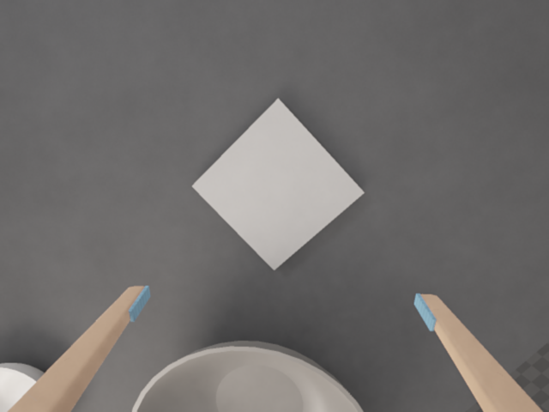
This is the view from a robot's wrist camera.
the bowl at (15, 383) z-depth (cm): 27.2
the tile at (277, 185) depth from viewpoint (cm): 21.1
the surface at (381, 65) distance from viewpoint (cm): 19.6
which farther the surface at (245, 275) vs the surface at (253, 64): surface at (245, 275)
distance camera to the surface at (358, 120) (cm): 20.4
estimated depth of the surface at (394, 116) (cm): 20.2
the surface at (316, 263) depth (from camera) (cm): 22.8
range to the surface at (358, 50) (cm): 19.6
